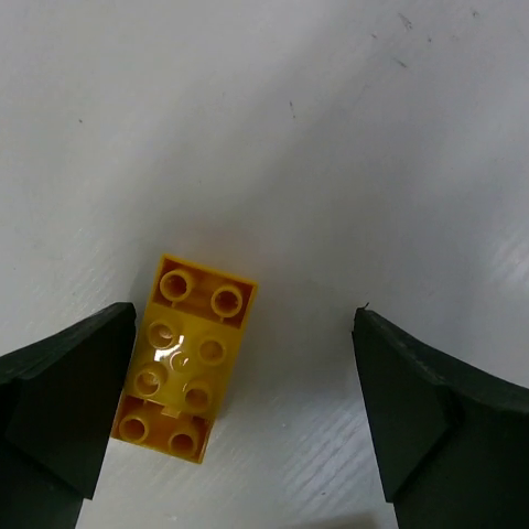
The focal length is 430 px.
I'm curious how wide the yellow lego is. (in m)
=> 0.031 metres
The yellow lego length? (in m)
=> 0.061 metres
